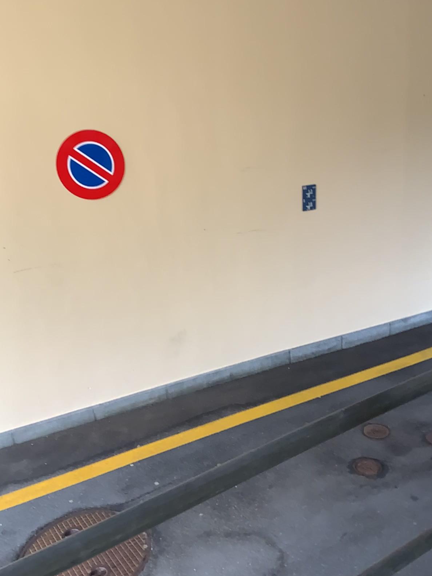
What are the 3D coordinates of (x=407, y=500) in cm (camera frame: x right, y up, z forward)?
(119, -132, 355)

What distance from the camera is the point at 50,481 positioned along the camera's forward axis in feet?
13.3

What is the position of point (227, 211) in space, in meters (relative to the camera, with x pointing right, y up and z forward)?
(0.10, 0.64, 4.85)

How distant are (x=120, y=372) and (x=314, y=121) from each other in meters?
2.68

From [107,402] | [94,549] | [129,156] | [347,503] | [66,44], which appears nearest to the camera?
[94,549]

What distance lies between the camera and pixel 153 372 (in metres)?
4.94

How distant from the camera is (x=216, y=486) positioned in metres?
0.91

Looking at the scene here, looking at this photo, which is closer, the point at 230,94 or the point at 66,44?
the point at 66,44

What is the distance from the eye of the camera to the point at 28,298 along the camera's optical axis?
4306mm

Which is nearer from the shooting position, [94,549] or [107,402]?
[94,549]

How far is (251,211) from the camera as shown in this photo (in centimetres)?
494

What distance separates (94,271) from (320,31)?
2678mm

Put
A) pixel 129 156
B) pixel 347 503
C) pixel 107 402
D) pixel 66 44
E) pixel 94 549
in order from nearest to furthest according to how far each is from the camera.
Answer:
pixel 94 549 < pixel 347 503 < pixel 66 44 < pixel 129 156 < pixel 107 402

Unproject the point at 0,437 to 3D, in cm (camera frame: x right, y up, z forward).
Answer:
(-165, -115, 449)

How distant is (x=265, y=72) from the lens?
15.3 feet

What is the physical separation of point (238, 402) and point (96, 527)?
13.7 feet

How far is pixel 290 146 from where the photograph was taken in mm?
4915

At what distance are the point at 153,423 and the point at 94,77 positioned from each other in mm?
2672

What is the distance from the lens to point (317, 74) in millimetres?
4795

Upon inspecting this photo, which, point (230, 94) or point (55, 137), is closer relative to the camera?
point (55, 137)

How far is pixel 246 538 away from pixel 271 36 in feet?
12.1

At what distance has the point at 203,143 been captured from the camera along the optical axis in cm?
459

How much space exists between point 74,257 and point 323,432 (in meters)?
3.57
